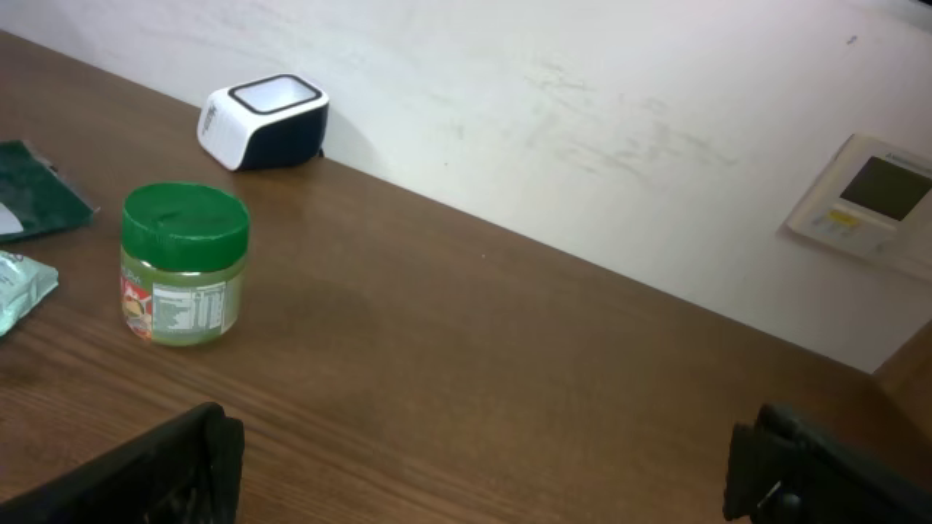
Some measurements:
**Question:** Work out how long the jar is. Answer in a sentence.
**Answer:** The maximum extent of the jar is roughly 100 millimeters.

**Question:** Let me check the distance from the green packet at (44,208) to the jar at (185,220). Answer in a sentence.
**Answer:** The green packet at (44,208) and the jar at (185,220) are 173 millimeters apart.

